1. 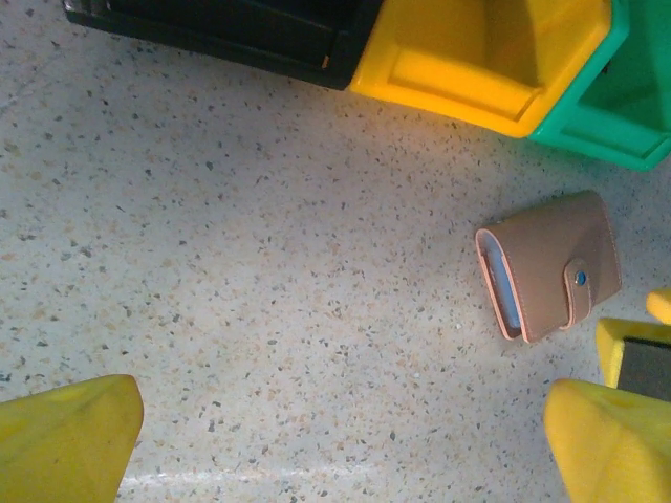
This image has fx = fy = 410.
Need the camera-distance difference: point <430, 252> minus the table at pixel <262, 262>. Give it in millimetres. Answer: approx. 41mm
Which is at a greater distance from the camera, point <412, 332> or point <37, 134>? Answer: point <412, 332>
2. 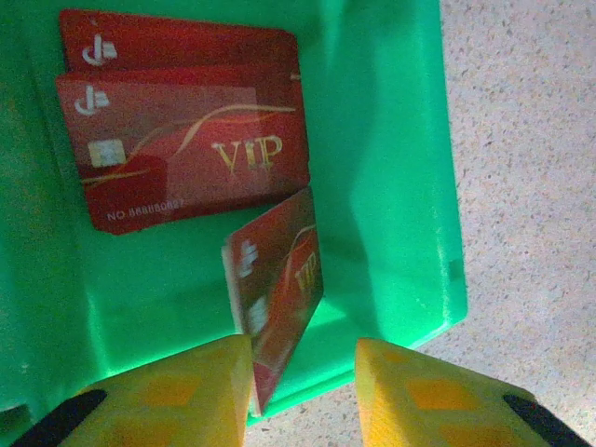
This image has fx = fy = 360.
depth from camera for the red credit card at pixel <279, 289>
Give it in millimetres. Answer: approx. 123mm
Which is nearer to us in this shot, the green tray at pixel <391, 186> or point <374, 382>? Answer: point <374, 382>
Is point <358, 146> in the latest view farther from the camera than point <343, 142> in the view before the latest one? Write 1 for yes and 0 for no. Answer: 0
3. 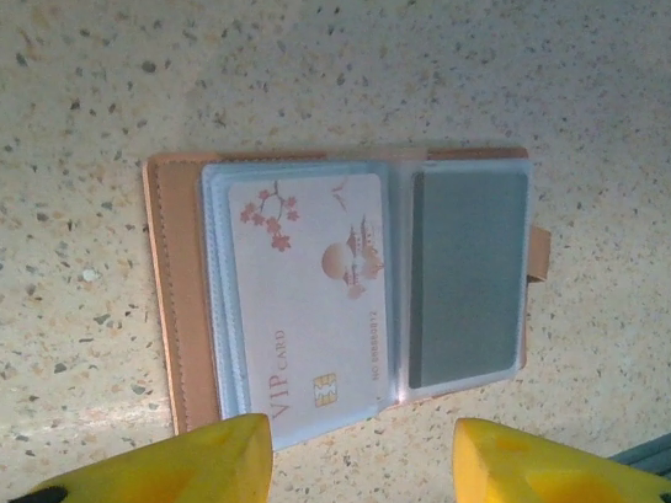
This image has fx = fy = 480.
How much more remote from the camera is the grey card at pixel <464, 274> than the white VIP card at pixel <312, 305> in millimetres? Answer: approx. 27mm
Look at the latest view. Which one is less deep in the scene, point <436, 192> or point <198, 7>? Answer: point <198, 7>
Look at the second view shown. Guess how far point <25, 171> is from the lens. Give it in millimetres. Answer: approx. 88mm
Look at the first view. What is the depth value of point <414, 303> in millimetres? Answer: approx. 240mm
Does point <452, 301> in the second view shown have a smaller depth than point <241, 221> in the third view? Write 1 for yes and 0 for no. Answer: 1
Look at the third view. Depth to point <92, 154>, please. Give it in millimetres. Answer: approx. 138mm
